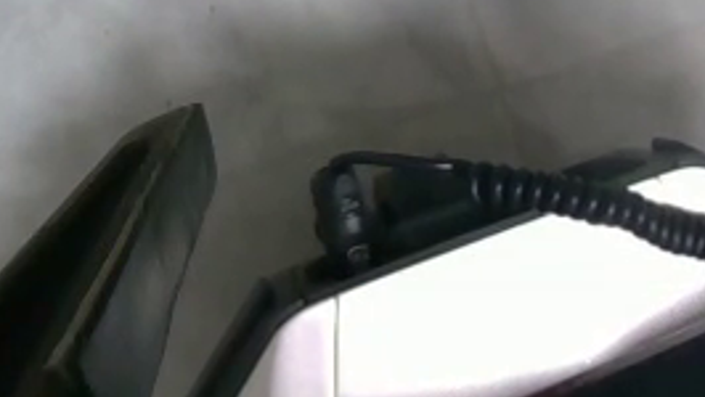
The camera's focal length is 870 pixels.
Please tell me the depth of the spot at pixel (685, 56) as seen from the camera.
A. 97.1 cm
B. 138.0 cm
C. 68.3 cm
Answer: C. 68.3 cm
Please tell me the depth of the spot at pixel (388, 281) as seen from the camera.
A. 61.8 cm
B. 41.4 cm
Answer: B. 41.4 cm
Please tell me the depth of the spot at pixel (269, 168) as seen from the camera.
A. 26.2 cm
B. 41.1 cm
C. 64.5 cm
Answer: C. 64.5 cm
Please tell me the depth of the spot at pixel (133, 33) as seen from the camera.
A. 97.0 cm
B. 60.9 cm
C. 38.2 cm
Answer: B. 60.9 cm
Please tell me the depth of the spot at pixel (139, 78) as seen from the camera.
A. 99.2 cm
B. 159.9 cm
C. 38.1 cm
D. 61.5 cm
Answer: D. 61.5 cm
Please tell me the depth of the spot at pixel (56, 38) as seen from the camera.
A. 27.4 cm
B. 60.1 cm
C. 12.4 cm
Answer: B. 60.1 cm
